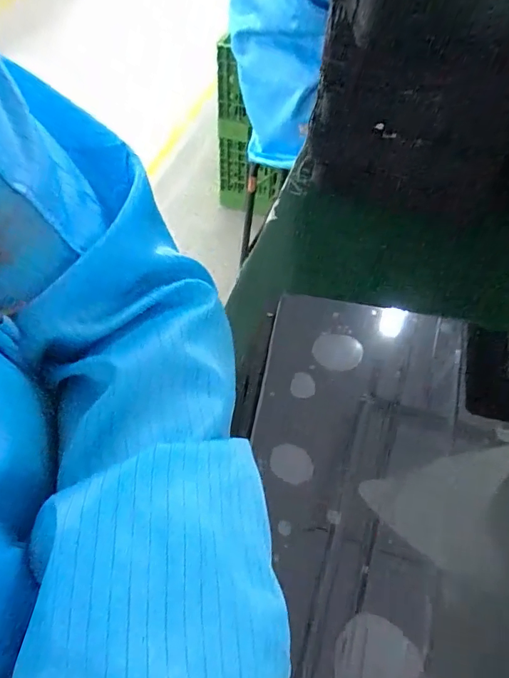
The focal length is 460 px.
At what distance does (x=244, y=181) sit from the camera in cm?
146.6

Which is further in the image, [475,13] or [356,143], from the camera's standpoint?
[356,143]

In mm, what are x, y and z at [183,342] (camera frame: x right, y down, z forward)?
(-32, 3, 205)

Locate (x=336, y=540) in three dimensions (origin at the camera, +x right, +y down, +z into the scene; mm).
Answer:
(38, 94, 207)

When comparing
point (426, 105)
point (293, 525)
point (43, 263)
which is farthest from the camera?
point (426, 105)

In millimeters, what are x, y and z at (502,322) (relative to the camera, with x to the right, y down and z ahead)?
(184, -9, 355)

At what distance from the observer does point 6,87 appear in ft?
0.59

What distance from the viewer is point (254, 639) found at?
0.13 metres

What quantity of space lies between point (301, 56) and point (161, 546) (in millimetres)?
876

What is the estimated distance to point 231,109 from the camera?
132.2 centimetres

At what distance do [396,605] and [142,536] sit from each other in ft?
0.40

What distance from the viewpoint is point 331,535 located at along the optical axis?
20.8cm

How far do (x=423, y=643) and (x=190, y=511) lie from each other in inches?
4.67

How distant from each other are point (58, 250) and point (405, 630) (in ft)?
0.70

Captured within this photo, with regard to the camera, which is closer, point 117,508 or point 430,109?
point 117,508

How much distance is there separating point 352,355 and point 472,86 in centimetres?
20.9

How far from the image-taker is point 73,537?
0.14m

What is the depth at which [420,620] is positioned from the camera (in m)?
0.19

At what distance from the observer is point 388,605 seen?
192 millimetres

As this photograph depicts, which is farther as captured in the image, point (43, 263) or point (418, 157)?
point (418, 157)

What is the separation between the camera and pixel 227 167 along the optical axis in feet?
4.83

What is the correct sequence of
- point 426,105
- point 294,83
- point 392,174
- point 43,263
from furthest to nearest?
1. point 294,83
2. point 392,174
3. point 426,105
4. point 43,263

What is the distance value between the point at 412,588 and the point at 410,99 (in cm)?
32.4
